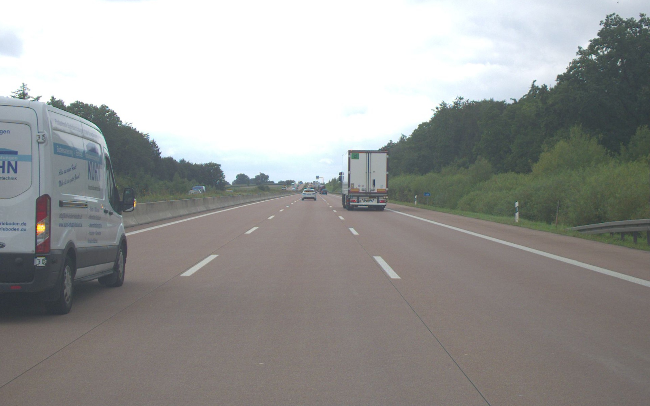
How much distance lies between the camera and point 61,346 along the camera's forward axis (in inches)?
437

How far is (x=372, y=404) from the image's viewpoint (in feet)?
27.1

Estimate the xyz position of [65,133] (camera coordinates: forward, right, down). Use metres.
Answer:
(13.03, -2.89, -0.73)

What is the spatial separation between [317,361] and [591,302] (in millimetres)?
6568

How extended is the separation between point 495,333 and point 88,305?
17.6ft

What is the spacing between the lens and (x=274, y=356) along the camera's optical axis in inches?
415

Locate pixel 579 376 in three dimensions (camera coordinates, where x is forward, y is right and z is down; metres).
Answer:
(9.53, 2.11, 1.45)

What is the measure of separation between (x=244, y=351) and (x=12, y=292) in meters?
2.20

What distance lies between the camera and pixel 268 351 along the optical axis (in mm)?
10724

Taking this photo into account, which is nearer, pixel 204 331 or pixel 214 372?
pixel 214 372

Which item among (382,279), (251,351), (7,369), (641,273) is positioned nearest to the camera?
(7,369)

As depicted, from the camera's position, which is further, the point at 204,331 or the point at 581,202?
the point at 581,202

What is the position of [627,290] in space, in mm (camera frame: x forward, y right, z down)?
(17586, 4612, 1375)

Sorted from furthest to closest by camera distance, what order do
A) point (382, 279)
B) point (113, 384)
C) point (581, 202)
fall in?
point (581, 202) → point (382, 279) → point (113, 384)

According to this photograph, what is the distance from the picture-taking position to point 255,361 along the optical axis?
1021 cm

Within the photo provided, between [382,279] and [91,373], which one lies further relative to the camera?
[382,279]

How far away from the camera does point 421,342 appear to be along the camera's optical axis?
11.5m

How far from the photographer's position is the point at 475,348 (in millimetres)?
11132

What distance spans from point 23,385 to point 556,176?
62.4 m

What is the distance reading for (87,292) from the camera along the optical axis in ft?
47.7

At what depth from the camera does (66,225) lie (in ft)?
42.0

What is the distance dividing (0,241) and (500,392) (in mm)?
4626

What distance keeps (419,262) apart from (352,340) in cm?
1222
